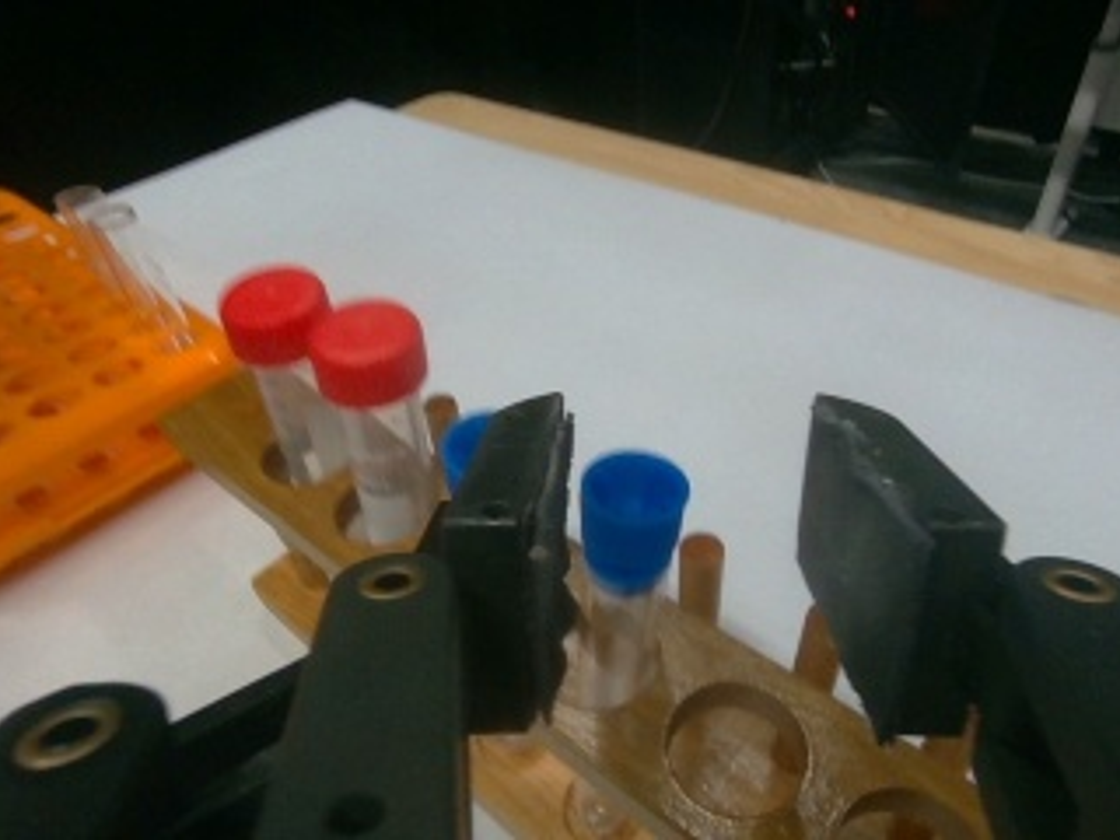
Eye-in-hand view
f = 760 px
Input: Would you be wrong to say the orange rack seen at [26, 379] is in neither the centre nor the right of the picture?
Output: no
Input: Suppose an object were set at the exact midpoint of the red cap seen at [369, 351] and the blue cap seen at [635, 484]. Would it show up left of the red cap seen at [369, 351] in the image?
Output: no
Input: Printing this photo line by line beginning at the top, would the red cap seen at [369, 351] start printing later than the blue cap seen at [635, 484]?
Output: no
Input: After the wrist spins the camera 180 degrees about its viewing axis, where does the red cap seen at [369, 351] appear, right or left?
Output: right
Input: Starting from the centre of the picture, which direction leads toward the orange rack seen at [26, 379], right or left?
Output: left
